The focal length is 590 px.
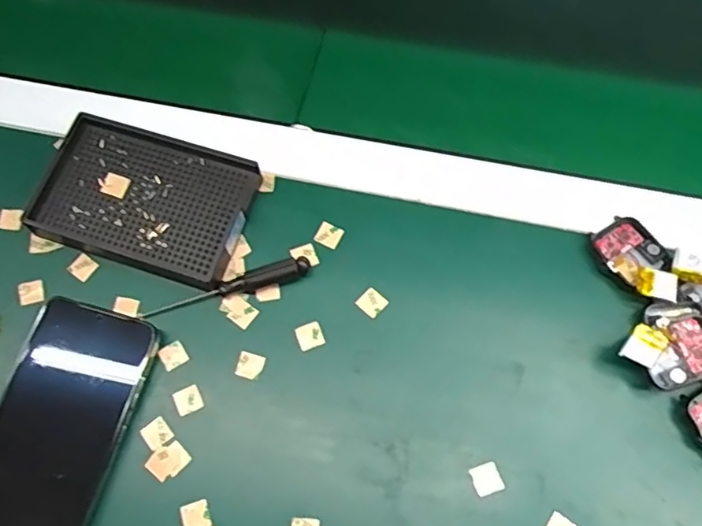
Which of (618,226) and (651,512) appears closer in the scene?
(651,512)

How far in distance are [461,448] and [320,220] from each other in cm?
17.2

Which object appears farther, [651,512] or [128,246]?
[128,246]

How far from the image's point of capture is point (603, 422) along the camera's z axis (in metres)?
0.367

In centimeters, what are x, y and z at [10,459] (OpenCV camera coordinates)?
(-20.0, 11.6, 33.5)

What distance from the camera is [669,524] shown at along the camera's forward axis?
1.134 ft

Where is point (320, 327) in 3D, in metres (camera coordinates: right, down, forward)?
(-0.020, 0.042, 0.380)

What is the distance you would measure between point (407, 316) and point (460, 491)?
0.107 meters

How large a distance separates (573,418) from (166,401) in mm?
248

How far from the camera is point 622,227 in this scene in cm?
40.3

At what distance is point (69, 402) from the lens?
348 millimetres

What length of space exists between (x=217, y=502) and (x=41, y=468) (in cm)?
10.4

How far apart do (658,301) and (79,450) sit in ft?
1.182

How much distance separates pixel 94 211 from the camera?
15.39 inches

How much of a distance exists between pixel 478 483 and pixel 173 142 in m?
0.293

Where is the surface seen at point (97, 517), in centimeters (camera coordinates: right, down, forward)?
(-14.7, 14.8, 33.5)

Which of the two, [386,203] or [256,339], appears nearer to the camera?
[256,339]

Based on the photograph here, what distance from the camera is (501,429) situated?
1.185 feet

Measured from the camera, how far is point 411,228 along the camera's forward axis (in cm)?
40.4

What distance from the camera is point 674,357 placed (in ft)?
1.184

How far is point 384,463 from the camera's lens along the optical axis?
0.350 m
